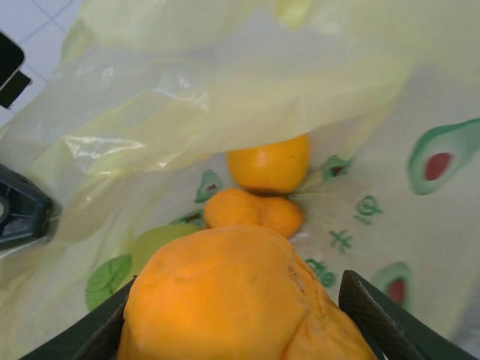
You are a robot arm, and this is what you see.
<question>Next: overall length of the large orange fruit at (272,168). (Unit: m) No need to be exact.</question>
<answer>Approximately 0.07 metres</answer>
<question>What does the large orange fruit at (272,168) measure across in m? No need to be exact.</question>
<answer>Approximately 0.04 metres</answer>
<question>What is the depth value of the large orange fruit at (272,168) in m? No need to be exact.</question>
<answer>Approximately 0.24 metres</answer>
